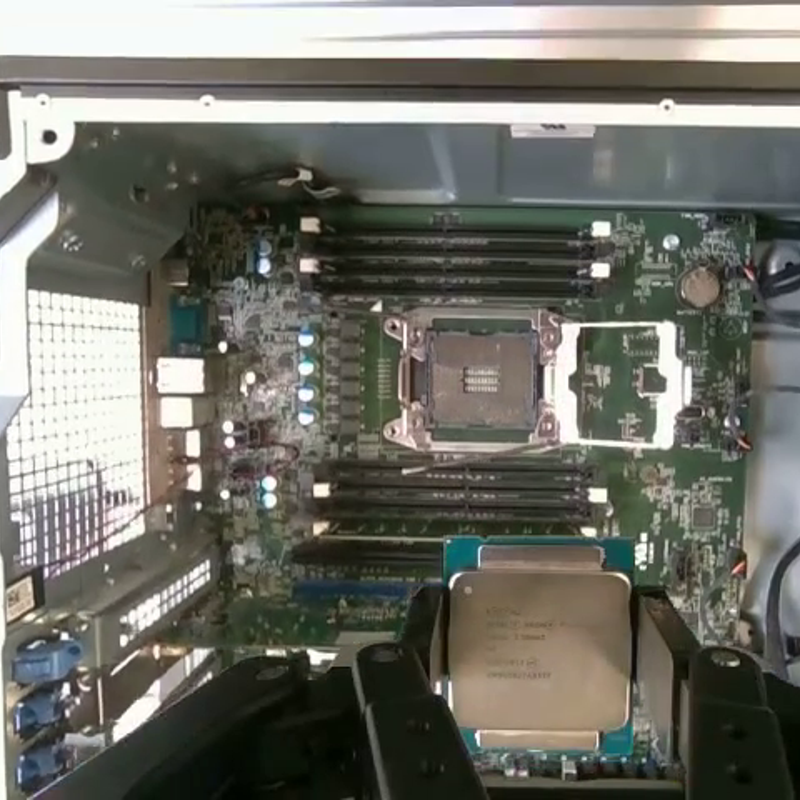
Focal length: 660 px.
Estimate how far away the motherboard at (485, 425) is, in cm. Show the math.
Physical size ≈ 27.7 cm
Endpoints: (214, 425), (727, 425)
Size in pixels = 727 − 214 = 513 px
Depth = focal length × physical size ÷ size in pixels = 660 × 27.7 ÷ 513 = 35.6 cm
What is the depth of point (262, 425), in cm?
35.5
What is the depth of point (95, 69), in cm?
19.6
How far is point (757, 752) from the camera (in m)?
0.082
